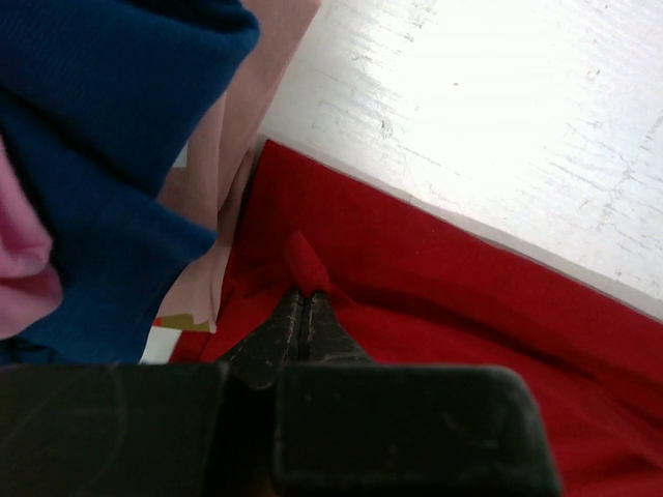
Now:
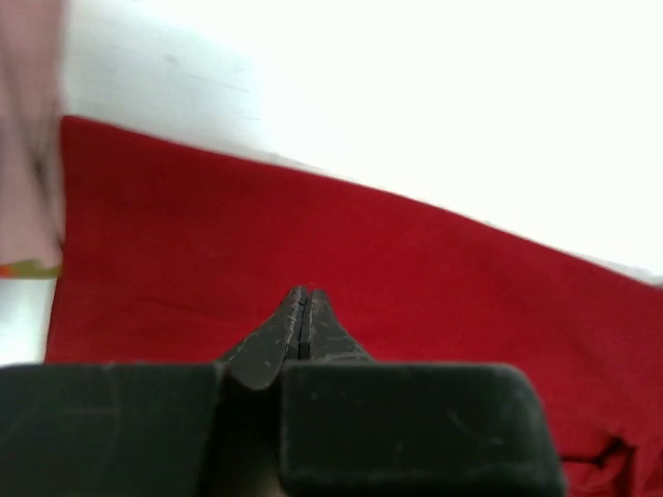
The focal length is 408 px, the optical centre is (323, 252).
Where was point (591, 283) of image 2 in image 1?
out of view
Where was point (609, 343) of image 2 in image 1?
out of view
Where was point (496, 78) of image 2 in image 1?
out of view
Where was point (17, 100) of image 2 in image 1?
[221, 153]
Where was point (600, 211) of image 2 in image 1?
out of view
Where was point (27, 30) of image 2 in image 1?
[256, 82]
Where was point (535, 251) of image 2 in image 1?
out of view
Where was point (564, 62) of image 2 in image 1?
out of view
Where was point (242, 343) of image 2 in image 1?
on the gripper
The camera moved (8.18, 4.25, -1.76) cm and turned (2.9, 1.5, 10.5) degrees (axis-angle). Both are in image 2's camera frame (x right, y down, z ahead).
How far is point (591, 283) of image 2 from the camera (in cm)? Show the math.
Same point in image 1: out of view, so can't triangulate
Depth by eye ≈ 24.5 cm
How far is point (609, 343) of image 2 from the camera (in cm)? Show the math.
Same point in image 1: out of view, so can't triangulate
Depth by eye ≈ 26.0 cm
